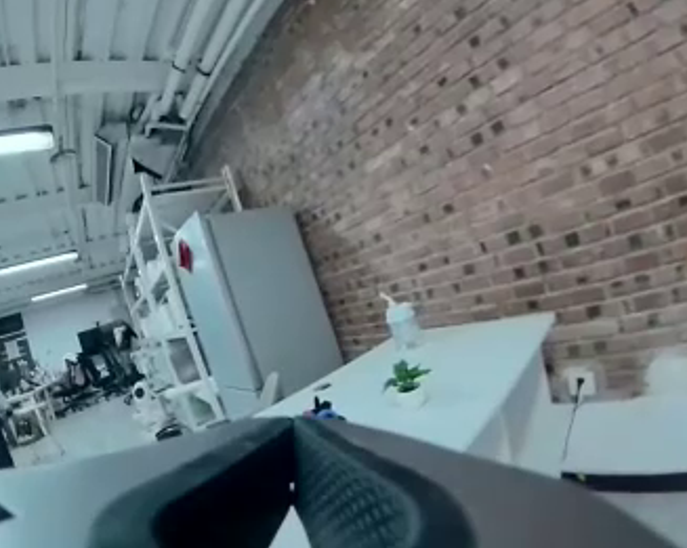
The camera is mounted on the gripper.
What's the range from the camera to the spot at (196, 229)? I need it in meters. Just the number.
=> 1.3
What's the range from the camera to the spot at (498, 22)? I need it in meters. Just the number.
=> 0.8
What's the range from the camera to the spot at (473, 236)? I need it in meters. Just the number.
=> 1.1
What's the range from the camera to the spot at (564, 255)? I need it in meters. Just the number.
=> 0.9
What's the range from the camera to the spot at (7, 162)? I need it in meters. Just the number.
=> 1.7
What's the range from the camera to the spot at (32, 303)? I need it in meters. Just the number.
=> 3.3
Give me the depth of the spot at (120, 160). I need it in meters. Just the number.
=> 2.3
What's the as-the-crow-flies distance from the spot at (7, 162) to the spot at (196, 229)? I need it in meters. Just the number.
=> 2.4
